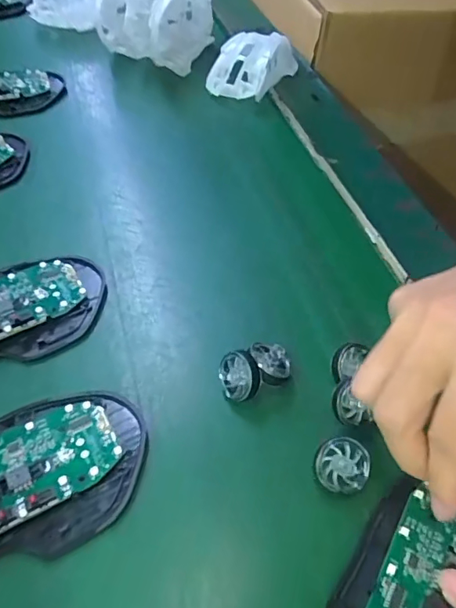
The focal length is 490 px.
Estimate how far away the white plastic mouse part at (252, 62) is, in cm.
46.1
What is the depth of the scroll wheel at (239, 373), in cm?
25.4
